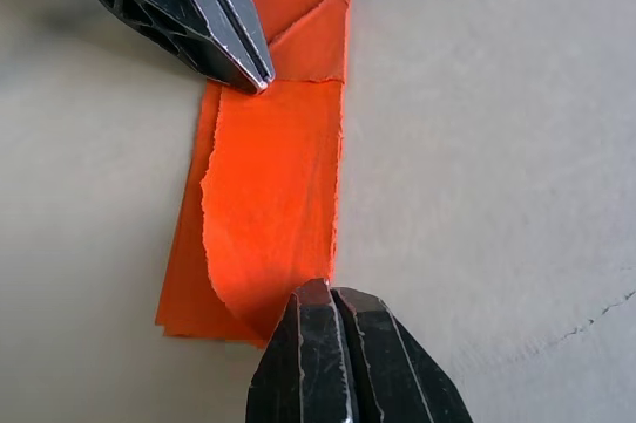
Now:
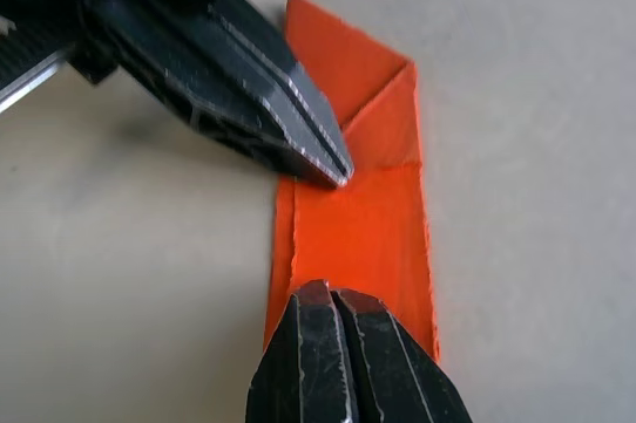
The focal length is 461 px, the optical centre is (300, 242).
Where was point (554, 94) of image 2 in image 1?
[474, 29]
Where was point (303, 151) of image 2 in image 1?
[225, 49]
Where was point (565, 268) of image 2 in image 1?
[460, 187]
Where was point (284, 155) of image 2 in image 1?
[206, 51]
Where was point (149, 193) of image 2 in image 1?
[67, 84]
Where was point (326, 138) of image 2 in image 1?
[249, 40]
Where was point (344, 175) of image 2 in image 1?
[264, 79]
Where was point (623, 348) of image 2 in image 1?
[499, 258]
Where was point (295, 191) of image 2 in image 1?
[220, 95]
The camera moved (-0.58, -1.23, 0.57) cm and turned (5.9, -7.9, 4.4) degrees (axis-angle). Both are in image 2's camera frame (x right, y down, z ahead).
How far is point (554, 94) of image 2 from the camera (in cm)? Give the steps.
Same point in image 1: (474, 29)
Lens distortion: small
With the camera's turn undone = (474, 29) rotated by (-5.9, 7.9, -4.4) degrees = (526, 58)
Shift in y = 58 - 94 = -36 px
Pixels from centre = 58 - 242 = -184 px
Depth = (focal length · move down - pixels from centre · move ahead) / shift = (461 · (-1.23) - (-184) · 0.57) / (-36) = (-567.03 - (-104.88)) / (-36) = -462.15 / (-36) = 12.8 cm
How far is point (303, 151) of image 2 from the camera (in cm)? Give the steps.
Same point in image 1: (225, 49)
Lens distortion: small
With the camera's turn undone = (225, 49) rotated by (-5.9, 7.9, -4.4) degrees = (279, 109)
Shift in y = 109 - 151 = -42 px
Pixels from centre = 109 - 242 = -133 px
Depth = (focal length · move down - pixels from centre · move ahead) / shift = (461 · (-1.23) - (-133) · 0.57) / (-42) = (-567.03 - (-75.81)) / (-42) = -491.22 / (-42) = 11.7 cm
